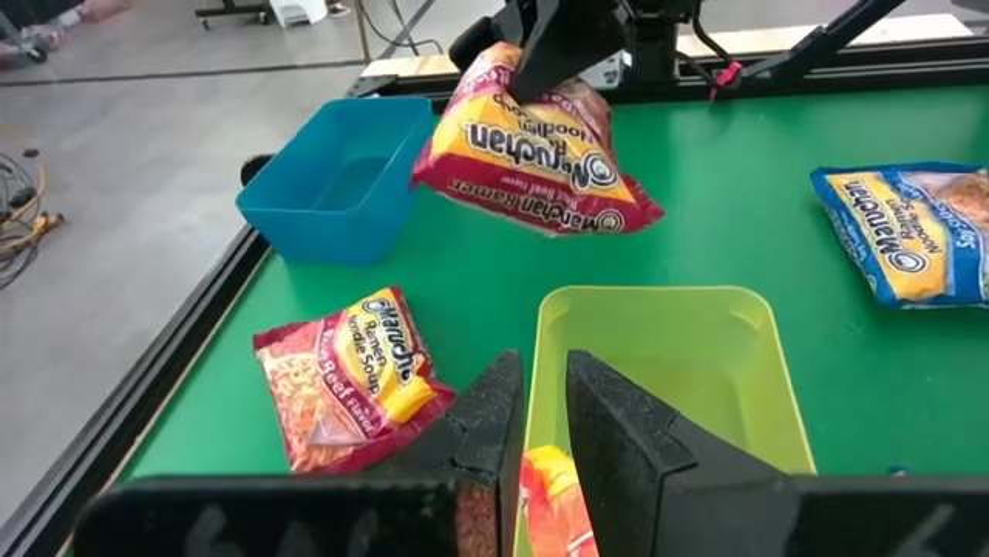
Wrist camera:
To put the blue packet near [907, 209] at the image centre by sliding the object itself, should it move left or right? left
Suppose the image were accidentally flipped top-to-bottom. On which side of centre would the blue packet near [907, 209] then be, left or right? right
